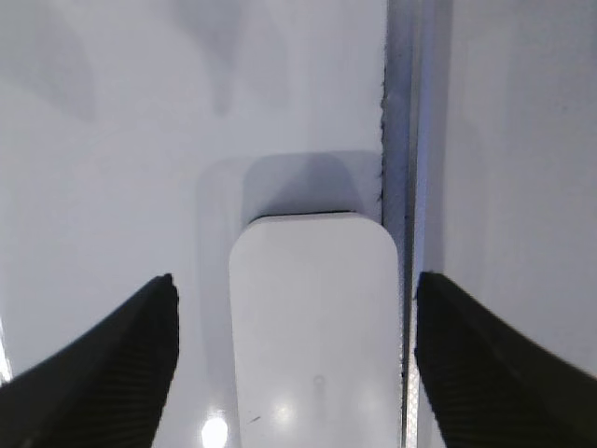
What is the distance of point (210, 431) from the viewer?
215 mm

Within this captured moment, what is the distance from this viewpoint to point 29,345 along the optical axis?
0.653ft

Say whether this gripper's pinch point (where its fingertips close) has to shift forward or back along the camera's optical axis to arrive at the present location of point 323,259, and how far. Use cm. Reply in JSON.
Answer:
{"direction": "forward", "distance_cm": 5.3}

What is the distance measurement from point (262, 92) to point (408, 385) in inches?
5.70

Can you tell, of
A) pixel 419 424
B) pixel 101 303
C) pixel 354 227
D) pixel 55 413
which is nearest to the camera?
pixel 55 413

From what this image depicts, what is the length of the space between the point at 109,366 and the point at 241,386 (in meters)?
0.115

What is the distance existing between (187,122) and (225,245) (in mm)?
52

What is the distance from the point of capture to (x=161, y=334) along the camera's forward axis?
0.106 m

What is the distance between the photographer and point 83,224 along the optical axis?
0.187m

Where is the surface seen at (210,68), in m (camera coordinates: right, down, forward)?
(-0.034, -0.053, 0.175)

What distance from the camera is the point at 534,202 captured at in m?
0.199

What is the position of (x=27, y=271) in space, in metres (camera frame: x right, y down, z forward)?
(-0.113, 0.027, 0.191)

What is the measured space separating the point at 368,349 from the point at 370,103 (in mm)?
99

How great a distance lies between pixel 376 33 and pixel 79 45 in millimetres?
111

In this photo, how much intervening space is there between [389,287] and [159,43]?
12.8 cm

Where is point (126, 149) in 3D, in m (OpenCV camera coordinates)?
(-0.069, -0.022, 0.181)

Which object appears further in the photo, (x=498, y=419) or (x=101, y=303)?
(x=101, y=303)

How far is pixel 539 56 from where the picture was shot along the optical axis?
0.183 m

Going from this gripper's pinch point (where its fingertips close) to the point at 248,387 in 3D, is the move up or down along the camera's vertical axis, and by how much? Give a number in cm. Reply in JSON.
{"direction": "down", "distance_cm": 4.7}

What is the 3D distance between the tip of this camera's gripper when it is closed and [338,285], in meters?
0.058

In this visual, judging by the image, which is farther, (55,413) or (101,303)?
(101,303)

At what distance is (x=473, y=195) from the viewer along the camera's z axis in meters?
0.196

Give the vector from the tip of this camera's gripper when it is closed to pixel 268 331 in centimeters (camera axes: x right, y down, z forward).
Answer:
(-1.2, 2.4, 5.9)

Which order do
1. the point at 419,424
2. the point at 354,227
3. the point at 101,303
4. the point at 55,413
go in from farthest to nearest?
the point at 419,424 > the point at 101,303 > the point at 354,227 > the point at 55,413

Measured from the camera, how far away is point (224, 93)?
17.8cm

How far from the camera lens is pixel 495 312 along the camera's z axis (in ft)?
0.693
